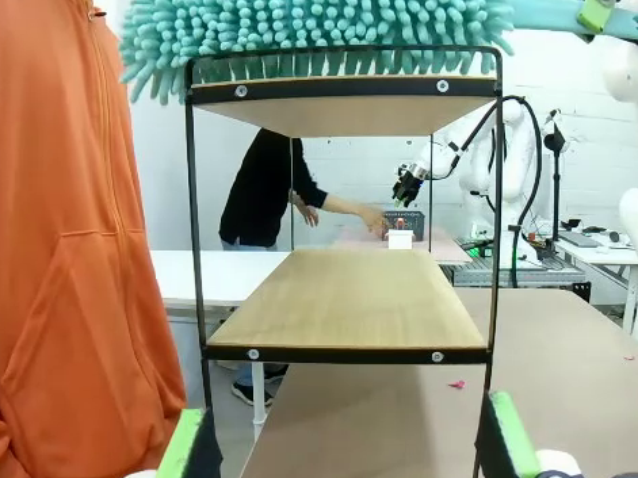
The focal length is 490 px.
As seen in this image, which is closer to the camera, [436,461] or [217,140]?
[436,461]

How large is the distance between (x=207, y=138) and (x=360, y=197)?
3.990 ft

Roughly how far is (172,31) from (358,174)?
3321 millimetres

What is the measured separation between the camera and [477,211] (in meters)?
2.789

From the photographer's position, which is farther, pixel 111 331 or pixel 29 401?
pixel 111 331

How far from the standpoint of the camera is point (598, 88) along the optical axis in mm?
3335

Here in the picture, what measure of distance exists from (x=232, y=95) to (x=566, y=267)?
2.033m

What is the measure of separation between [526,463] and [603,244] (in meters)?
2.461

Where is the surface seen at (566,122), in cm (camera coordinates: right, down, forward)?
(190.1, -93.0, 338.4)

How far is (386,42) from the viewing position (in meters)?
0.289

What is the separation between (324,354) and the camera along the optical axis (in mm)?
324

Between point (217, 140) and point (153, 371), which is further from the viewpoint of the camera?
point (217, 140)

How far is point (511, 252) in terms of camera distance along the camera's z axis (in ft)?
6.346

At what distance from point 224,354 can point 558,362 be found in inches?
21.46

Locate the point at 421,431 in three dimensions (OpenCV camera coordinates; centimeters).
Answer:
(11.2, 20.7, 49.2)

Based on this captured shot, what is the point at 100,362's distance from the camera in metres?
0.478

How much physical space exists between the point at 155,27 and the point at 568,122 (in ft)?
12.383

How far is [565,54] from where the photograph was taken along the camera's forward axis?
3.331m

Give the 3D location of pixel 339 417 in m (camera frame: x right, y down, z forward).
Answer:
(0.024, 0.204, 0.533)

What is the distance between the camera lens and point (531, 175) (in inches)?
75.65

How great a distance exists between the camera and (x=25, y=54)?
410 mm

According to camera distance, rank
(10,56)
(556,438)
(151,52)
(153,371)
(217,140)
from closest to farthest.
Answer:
(151,52)
(10,56)
(556,438)
(153,371)
(217,140)

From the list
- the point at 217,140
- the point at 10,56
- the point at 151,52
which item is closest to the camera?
the point at 151,52
